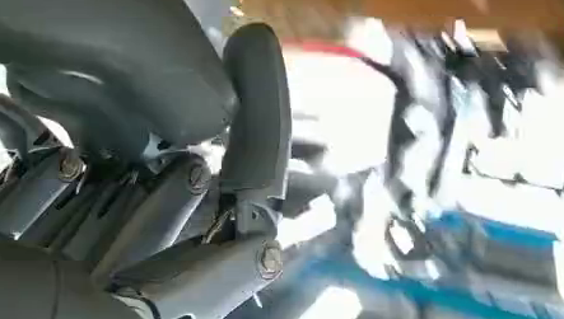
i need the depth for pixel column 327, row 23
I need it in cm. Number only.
19.9
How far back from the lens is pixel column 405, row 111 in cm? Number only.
193.1
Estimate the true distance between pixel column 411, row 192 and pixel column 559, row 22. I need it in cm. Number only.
186.2
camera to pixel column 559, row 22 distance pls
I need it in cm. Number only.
17.4
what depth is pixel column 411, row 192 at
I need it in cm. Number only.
199.3
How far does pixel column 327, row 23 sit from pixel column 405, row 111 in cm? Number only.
178.2
